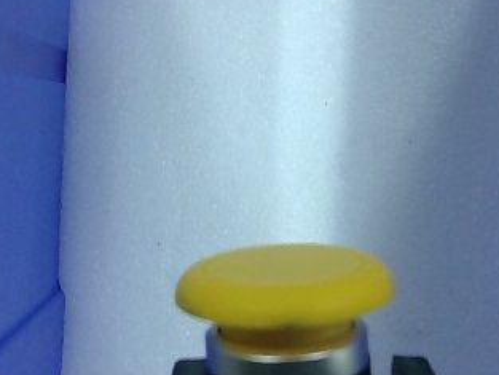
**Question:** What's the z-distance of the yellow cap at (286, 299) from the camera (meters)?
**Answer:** about 0.135 m

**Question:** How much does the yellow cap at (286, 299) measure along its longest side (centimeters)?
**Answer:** about 4.1 cm

